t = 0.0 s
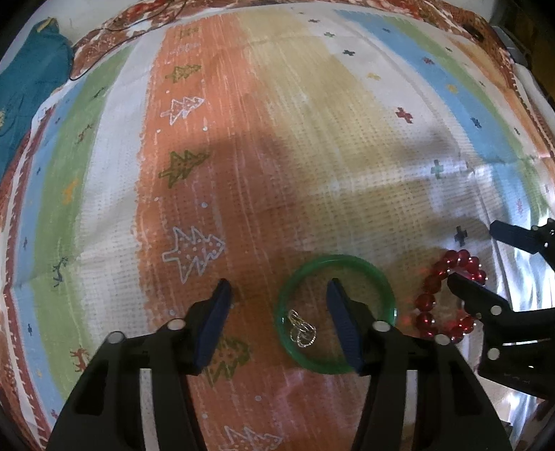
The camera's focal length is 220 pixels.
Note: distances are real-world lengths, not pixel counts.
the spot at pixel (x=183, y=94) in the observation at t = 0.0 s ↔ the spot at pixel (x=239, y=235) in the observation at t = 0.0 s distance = 155 mm
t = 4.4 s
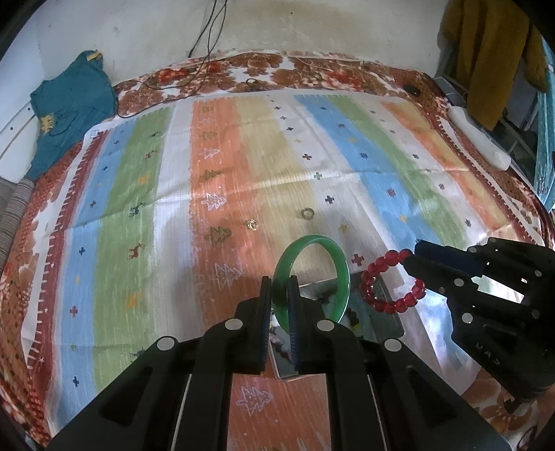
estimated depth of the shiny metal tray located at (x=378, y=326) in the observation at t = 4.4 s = 233 mm
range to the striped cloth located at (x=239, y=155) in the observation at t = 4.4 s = 422 mm
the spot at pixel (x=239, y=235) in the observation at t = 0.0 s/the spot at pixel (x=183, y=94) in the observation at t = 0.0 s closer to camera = the spot at pixel (x=239, y=235) in the observation at t = 0.0 s
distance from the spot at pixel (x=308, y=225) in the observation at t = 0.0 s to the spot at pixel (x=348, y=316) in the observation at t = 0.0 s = 64 mm
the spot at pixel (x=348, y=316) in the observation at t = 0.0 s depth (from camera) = 81 mm
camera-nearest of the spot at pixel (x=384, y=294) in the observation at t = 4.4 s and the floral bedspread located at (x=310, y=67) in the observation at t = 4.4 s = the spot at pixel (x=384, y=294) in the observation at t = 4.4 s
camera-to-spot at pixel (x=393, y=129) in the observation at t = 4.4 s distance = 559 mm
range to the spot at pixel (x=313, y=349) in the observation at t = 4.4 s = 68 mm
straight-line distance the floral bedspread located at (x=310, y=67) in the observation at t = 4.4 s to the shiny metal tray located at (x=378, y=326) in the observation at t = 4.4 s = 914 mm
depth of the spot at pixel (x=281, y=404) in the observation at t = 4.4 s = 187 mm
